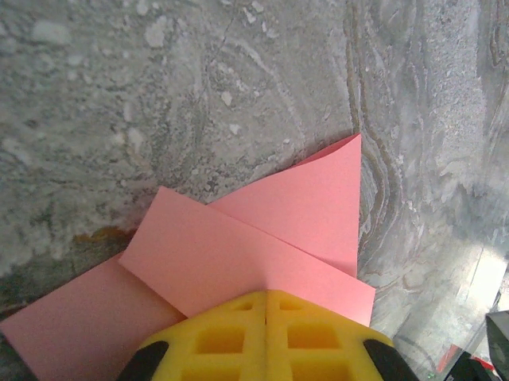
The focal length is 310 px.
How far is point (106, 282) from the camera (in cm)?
5.9
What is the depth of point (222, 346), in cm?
7.1
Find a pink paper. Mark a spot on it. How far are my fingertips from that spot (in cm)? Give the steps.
Where the fingertips would meet: pixel (262, 308), depth ≈ 9.3 cm
Pink paper: pixel (305, 204), depth ≈ 9.3 cm
Ahead = object depth - fingertip depth = 9.3 - 9.3 = 0.0 cm
Right of the fingertips ≈ 1.3 cm
Down from the fingertips ≈ -3.1 cm
Straight-line distance = √(ahead² + right² + down²) = √(0.0² + 1.3² + (-3.1)²) = 3.4 cm
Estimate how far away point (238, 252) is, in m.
0.08
